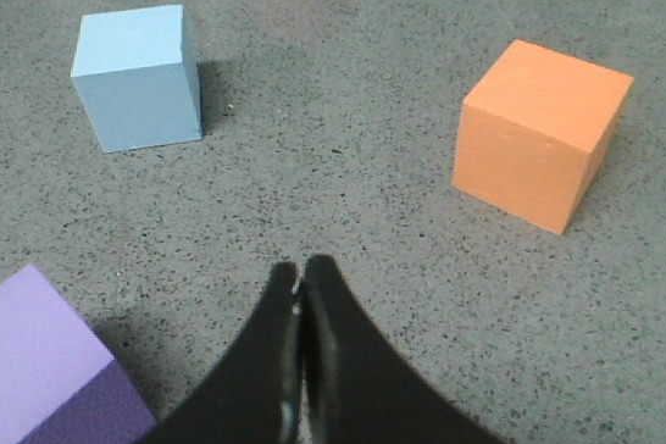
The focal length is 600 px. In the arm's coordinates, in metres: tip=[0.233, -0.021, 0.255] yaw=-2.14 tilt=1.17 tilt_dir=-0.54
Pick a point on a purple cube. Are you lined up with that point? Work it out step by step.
Purple cube: pixel (14, 373)
Where the gripper would land if lowered straight down: below the picture
Error right in the picture ≈ -0.109 m
Error up in the picture ≈ 0.033 m
Picture right, in the arm's axes = (cos(yaw), sin(yaw)) = (cos(-2.14), sin(-2.14)) = (-0.539, -0.842)
Picture up, in the arm's axes = (-sin(yaw), cos(yaw)) = (0.842, -0.539)
Move = error right · picture right + error up · picture up = -0.109 · (-0.539, -0.842) + 0.033 · (0.842, -0.539) = (0.087, 0.074) m
Goal = tip + move = (0.233, -0.021) + (0.087, 0.074) = (0.320, 0.053) m
Length of the move = √(0.087² + 0.074²) = 0.114 m
Lined up (within 0.02 m)? 0.114 ≥ 0.02, so no
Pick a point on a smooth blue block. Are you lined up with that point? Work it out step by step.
Smooth blue block: pixel (136, 78)
Where the gripper would land if lowered straight down: below the picture
Error right in the picture ≈ -0.102 m
Error up in the picture ≈ 0.202 m
Picture right, in the arm's axes = (cos(yaw), sin(yaw)) = (cos(-2.14), sin(-2.14)) = (-0.539, -0.842)
Picture up, in the arm's axes = (-sin(yaw), cos(yaw)) = (0.842, -0.539)
Move = error right · picture right + error up · picture up = -0.102 · (-0.539, -0.842) + 0.202 · (0.842, -0.539) = (0.225, -0.023) m
Goal = tip + move = (0.233, -0.021) + (0.225, -0.023) = (0.458, -0.044) m
Length of the move = √(0.225² + (-0.023)²) = 0.226 m
Lined up (within 0.02 m)? 0.226 ≥ 0.02, so no
